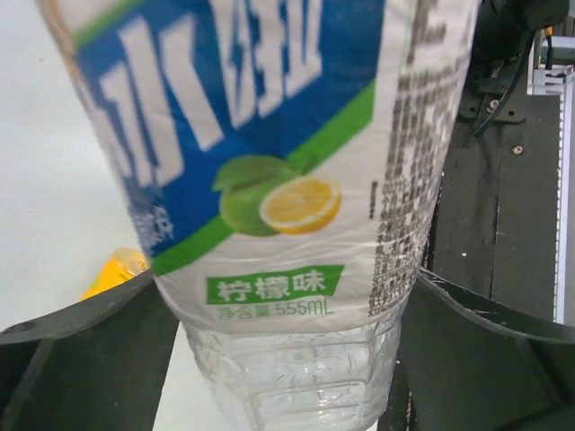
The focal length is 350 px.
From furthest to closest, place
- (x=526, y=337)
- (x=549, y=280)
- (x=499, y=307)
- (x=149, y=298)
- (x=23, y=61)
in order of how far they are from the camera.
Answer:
1. (x=23, y=61)
2. (x=549, y=280)
3. (x=149, y=298)
4. (x=499, y=307)
5. (x=526, y=337)

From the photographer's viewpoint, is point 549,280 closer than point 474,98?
Yes

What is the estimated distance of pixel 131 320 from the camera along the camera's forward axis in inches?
3.83

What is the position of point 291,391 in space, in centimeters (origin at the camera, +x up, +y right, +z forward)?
(-5.0, 0.0, 10.0)

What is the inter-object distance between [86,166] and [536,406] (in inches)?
20.08

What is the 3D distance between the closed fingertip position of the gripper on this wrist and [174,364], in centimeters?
31.0

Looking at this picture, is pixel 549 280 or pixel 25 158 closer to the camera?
pixel 549 280

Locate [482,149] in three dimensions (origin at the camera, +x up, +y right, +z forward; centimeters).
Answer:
(7.6, 21.1, 38.4)

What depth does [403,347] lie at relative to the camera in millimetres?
127

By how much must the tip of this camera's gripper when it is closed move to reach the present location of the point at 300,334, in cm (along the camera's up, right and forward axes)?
(-1.1, 0.4, -6.2)

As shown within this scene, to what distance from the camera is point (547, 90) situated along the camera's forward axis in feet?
1.263

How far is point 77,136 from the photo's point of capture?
46.5 centimetres

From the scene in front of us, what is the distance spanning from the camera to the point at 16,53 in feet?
1.661

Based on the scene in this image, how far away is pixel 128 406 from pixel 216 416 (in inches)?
12.82

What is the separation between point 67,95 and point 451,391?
1.855 ft

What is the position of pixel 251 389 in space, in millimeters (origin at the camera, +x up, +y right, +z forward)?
(-48, -11, 99)

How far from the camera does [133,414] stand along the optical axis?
9.8 centimetres

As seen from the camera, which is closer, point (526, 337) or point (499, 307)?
point (526, 337)

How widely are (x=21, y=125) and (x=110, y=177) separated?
0.165 m

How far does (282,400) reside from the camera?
4.03 inches

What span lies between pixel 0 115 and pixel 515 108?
664 millimetres

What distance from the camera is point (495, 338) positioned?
70mm

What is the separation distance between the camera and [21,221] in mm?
453

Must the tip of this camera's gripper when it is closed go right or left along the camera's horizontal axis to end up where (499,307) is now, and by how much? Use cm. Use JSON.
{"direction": "right", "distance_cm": 5.5}

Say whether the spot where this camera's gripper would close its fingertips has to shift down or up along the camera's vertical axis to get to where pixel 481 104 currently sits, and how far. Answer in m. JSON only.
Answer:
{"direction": "up", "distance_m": 0.144}

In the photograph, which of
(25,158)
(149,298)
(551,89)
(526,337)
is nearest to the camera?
(526,337)

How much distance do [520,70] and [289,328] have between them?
435 millimetres
